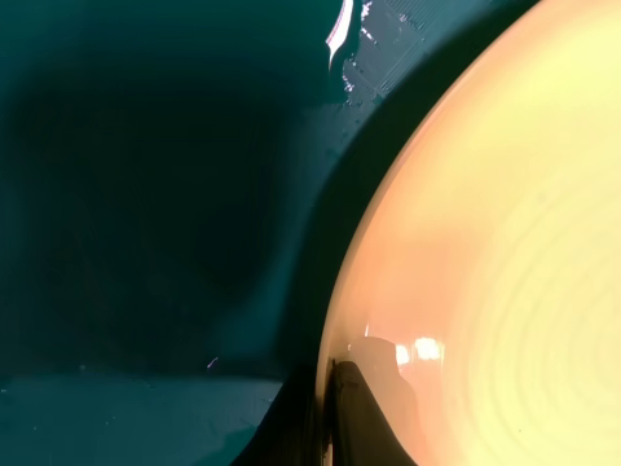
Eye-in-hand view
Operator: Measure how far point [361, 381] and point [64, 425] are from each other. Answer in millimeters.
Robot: About 70 mm, straight-line.
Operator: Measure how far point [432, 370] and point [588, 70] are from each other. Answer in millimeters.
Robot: About 75 mm, straight-line.
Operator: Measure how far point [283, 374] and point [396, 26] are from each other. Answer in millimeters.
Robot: About 80 mm, straight-line.
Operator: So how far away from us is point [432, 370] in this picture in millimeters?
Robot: 101 mm.
